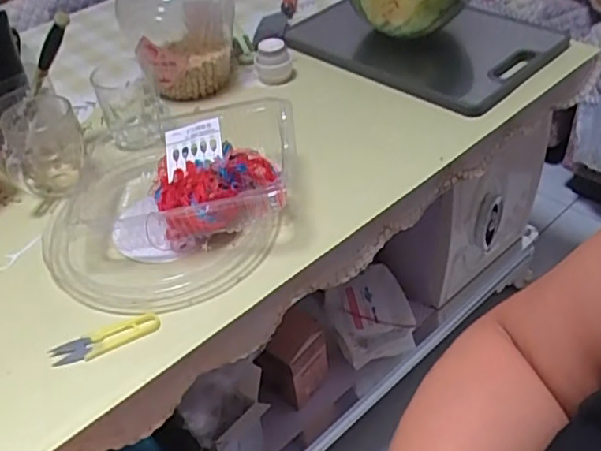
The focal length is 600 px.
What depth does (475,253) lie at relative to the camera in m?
0.966

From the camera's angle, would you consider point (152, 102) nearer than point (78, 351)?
No

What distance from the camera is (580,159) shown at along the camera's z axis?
1.276 meters

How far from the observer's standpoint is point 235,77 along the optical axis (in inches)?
34.92

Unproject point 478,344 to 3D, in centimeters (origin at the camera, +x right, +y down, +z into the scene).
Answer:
(10.8, 7.2, 36.6)

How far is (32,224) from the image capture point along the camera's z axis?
25.88 inches

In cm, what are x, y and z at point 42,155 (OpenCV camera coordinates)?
(-28.0, -7.6, 65.2)

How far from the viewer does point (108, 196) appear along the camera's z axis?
0.705 meters

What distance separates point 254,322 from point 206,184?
0.146 meters

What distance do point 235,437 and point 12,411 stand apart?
0.289m

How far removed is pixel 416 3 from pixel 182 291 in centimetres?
51.7

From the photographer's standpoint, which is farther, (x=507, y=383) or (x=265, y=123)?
(x=265, y=123)

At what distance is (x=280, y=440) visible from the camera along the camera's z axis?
827 millimetres

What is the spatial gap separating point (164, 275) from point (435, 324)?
536 mm

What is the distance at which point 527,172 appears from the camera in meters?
0.963

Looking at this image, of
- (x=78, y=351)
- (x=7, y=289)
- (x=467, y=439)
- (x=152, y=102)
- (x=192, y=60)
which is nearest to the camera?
(x=467, y=439)

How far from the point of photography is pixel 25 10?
144.7 cm

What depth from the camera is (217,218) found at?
57.7 centimetres

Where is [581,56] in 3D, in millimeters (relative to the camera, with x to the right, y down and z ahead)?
(399, -240, 855)

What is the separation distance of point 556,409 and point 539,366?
0.086 feet

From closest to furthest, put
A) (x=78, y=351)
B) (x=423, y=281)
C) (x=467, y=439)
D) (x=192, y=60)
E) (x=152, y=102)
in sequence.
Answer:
1. (x=467, y=439)
2. (x=78, y=351)
3. (x=152, y=102)
4. (x=192, y=60)
5. (x=423, y=281)

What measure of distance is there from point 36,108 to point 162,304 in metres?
0.292
